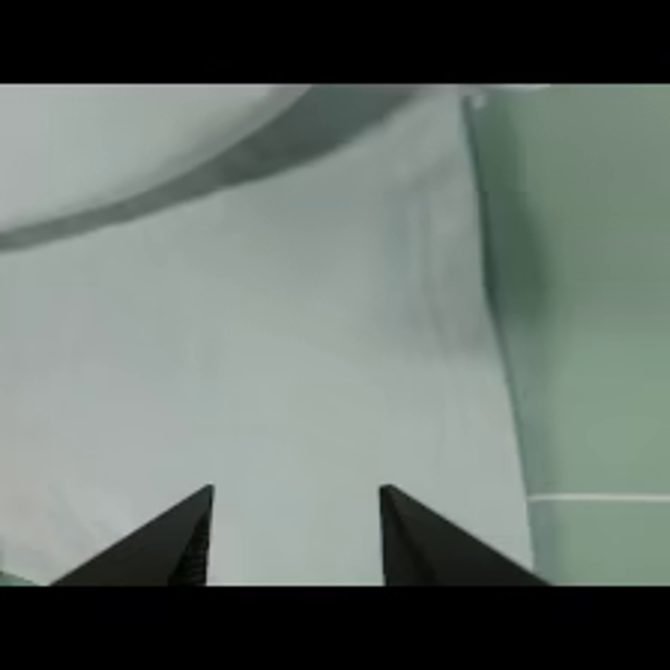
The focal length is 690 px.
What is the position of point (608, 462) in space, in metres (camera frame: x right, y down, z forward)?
(0.091, 0.026, 0.197)

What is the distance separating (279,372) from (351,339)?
0.037 m

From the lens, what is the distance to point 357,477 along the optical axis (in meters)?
0.254

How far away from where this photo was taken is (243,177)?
23.3 cm

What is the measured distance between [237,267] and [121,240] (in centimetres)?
6.0

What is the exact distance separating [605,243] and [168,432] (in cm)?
19.9

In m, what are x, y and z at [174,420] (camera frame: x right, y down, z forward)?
(-0.051, 0.021, 0.303)

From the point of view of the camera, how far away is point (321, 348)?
241 mm

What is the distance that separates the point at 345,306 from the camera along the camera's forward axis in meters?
0.229

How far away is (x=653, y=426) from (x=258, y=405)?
0.139 m

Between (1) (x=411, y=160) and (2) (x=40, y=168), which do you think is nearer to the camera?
(1) (x=411, y=160)

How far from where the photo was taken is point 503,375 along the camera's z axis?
0.673ft

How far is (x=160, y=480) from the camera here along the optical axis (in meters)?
0.326

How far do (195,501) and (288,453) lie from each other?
9.4cm

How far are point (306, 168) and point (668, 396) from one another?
0.124 meters

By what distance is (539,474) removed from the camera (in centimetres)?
21.1

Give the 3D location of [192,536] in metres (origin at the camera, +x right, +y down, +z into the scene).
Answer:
(-0.023, 0.039, 0.163)

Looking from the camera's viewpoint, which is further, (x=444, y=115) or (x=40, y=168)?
(x=40, y=168)

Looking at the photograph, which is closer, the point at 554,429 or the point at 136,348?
the point at 554,429

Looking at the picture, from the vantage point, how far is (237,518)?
0.303m

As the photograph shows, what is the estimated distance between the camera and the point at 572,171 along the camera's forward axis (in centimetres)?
17.4
